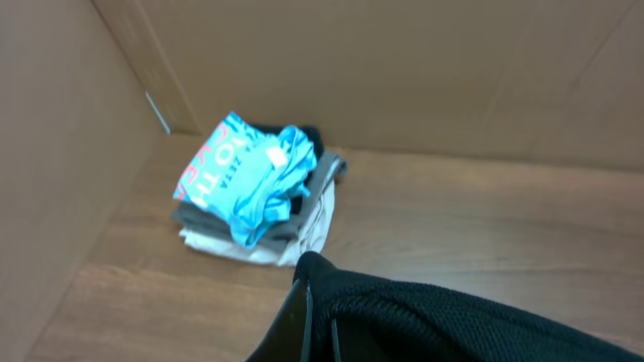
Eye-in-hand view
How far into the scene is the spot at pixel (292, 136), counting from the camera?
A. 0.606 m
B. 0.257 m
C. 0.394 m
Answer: A
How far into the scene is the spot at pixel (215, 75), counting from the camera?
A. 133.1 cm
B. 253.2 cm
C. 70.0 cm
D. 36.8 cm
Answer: C
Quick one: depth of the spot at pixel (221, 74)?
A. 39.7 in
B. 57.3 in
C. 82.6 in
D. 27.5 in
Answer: D
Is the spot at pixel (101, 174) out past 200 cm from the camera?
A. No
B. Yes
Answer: A
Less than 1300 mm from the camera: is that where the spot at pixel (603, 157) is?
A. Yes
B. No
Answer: A
